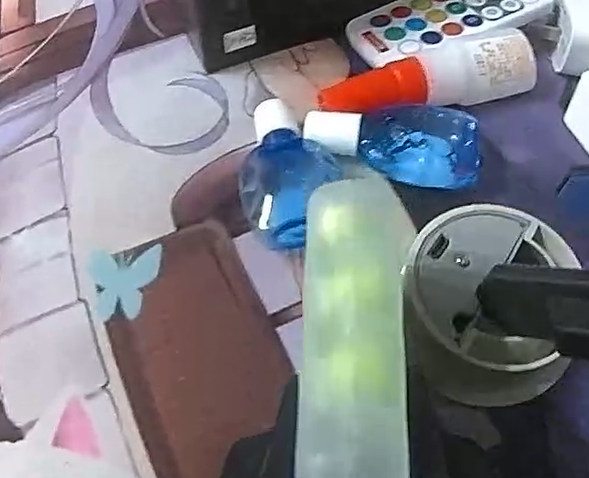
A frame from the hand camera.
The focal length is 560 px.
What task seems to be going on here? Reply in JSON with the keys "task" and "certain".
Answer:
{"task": "reaching over small items on a tabletop, possibly to pick one up", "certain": false}
Which is further into the scene, the point at x=350, y=398 or the point at x=8, y=352?
Answer:
the point at x=8, y=352
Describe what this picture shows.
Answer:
A pale translucent green gripper finger reaches over a surface printed with cartoon-style artwork, where small blue bottles, a white bottle with an orange cap, a remote with colourful buttons and a round grey object are lying.
dist the remote at x=451, y=9 to the point at x=100, y=305, in inches?
Answer:
roughly 6.7 inches
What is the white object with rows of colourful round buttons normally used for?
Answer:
It is a remote control, normally used to operate a device such as a light from a distance.
Any idea how far the orange-capped white bottle at x=451, y=72 is from the point at x=350, y=398, in inches?
Answer:
roughly 5.3 inches
